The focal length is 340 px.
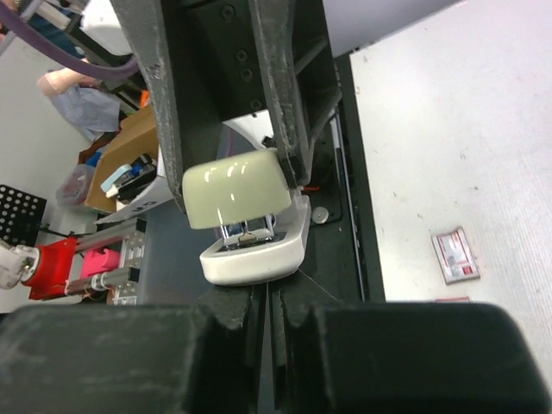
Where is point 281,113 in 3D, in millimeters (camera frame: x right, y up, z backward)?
(2, 25, -93)

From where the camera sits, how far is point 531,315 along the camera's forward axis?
14.78 inches

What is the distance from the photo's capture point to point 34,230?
204.4 cm

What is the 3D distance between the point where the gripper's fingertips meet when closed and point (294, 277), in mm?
51

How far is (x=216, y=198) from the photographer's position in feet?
0.291

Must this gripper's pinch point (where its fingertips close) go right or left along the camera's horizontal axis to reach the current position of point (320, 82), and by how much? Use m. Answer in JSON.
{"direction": "right", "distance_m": 0.023}

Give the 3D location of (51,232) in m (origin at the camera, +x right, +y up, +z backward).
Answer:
(-1.411, -0.169, -2.127)

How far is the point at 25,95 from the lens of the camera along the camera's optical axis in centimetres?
222.5

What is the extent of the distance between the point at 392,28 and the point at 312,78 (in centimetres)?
65.0

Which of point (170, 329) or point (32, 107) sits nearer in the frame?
point (170, 329)

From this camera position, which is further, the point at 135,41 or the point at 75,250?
the point at 75,250

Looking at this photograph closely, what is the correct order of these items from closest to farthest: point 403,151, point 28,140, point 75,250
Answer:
1. point 403,151
2. point 75,250
3. point 28,140

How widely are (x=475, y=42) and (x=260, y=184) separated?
1.977ft

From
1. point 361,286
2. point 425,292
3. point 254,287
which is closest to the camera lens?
point 254,287

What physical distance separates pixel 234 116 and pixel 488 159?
1.411 feet

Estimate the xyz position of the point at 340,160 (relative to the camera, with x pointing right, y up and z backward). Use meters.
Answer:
(0.115, 0.078, -0.593)

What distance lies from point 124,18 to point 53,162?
8.621ft

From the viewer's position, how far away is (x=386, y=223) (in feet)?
1.655

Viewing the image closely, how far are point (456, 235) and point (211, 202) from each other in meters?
0.431

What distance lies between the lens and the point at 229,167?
0.285 ft

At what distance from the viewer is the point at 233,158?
0.089m

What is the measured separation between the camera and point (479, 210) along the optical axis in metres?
0.442

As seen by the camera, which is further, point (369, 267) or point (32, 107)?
point (32, 107)

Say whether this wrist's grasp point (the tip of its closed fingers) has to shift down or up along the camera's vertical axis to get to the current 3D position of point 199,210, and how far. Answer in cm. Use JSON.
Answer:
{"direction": "up", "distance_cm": 1.7}

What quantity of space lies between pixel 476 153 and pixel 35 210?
2379 millimetres

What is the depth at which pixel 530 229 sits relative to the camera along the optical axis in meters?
0.403

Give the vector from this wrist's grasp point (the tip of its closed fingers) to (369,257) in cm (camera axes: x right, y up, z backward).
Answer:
(14.4, -5.8, -35.3)
